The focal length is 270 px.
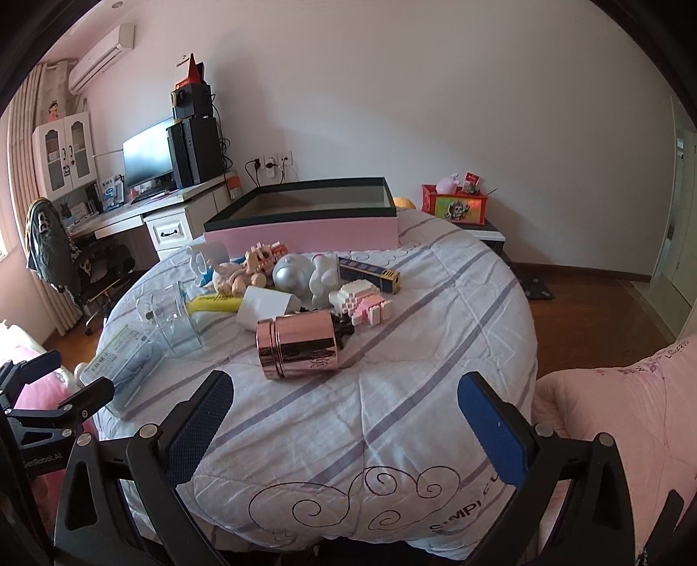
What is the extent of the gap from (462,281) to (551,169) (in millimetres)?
1644

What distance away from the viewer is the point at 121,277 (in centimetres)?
131.2

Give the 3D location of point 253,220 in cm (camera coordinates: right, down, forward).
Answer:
(-12.0, -10.4, 33.5)

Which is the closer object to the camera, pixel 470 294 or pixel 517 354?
pixel 517 354

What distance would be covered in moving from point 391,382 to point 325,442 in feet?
0.200

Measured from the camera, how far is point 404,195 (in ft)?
4.572

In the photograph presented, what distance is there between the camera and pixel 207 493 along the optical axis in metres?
0.110

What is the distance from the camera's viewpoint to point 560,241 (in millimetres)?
1386

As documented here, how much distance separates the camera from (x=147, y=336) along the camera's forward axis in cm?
18.7

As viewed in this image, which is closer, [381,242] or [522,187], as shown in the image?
[381,242]

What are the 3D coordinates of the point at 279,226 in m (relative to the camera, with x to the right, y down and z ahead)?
(-0.084, -0.094, 0.335)

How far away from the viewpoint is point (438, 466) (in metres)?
0.123

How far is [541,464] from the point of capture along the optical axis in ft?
0.156

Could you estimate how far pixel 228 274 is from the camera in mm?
266

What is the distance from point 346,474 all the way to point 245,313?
15.5 centimetres

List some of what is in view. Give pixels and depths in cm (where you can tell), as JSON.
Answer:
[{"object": "white cup", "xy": [266, 307], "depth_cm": 21.8}, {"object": "red box", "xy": [458, 205], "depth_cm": 119.4}, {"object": "pink blanket", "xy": [619, 418]}, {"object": "rose-gold metal tin", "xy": [299, 346], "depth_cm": 16.8}, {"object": "pink open box", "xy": [305, 222], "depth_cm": 33.0}]

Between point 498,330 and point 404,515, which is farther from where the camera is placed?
point 498,330

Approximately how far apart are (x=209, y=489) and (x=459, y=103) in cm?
163.8
